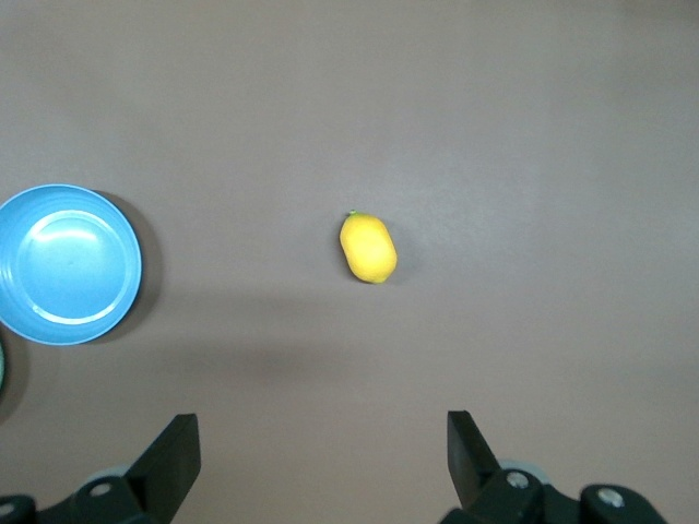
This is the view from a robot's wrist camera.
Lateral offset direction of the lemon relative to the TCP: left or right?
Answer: right
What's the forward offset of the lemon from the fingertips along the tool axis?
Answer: 337 mm
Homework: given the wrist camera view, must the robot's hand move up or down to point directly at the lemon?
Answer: up
